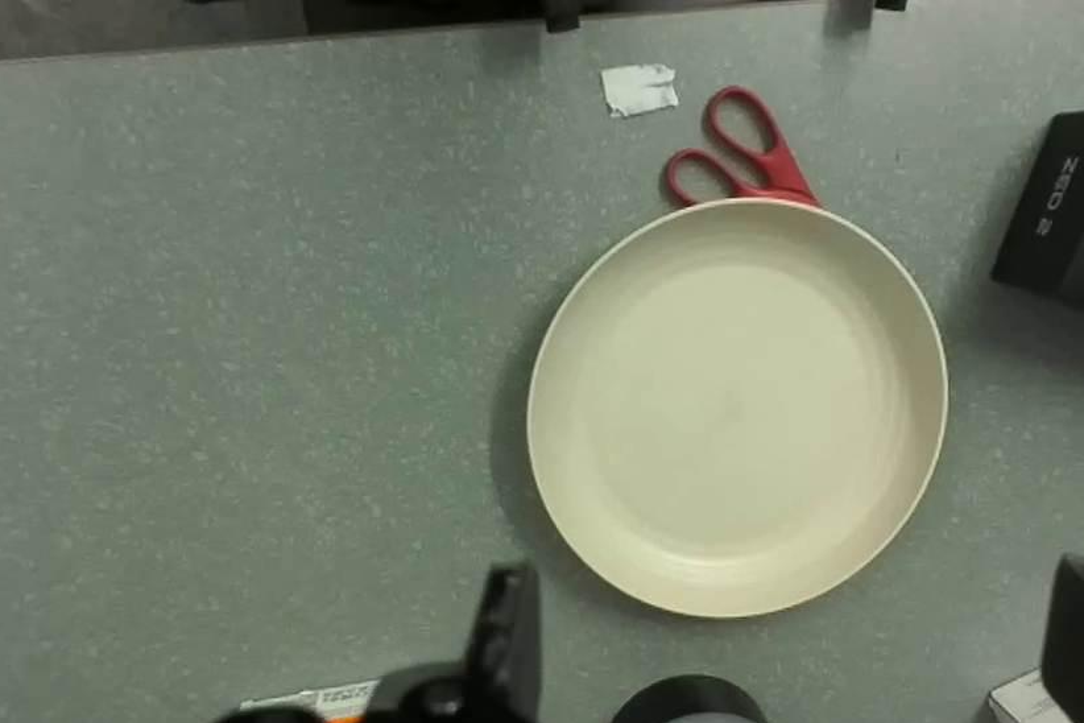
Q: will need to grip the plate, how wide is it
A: 0.254 metres.
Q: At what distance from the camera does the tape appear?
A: 0.614 metres.
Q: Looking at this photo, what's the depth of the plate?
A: 0.598 metres.
